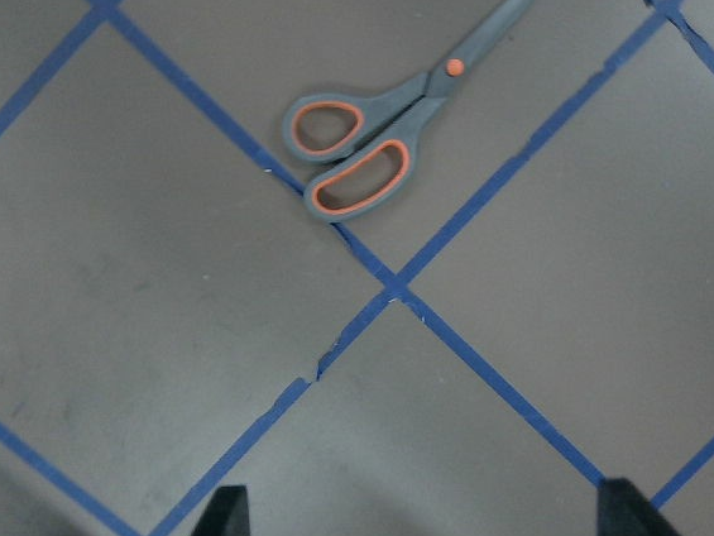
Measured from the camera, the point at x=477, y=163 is 367 millimeters away.
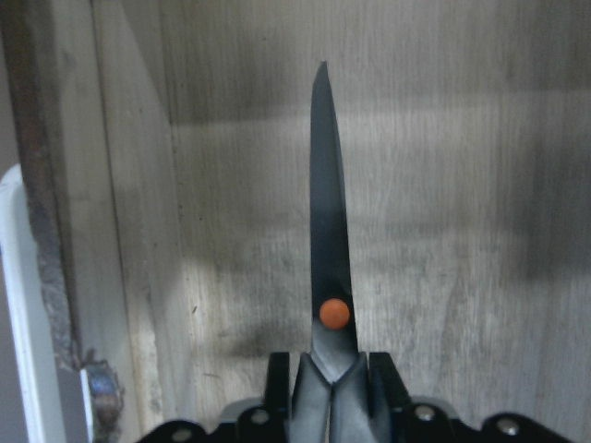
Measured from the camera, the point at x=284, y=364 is 148 millimeters away.
